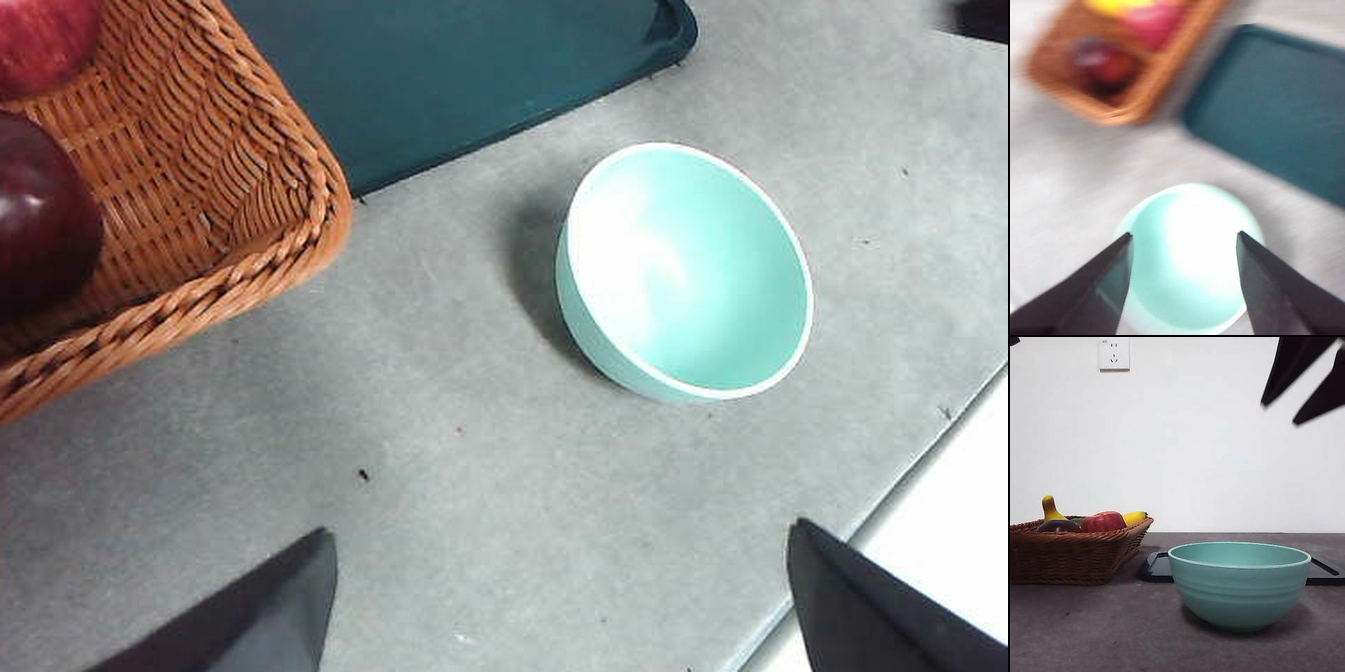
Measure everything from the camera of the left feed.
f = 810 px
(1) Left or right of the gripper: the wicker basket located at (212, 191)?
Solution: Left
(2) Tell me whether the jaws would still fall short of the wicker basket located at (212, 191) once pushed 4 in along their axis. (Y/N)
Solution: Y
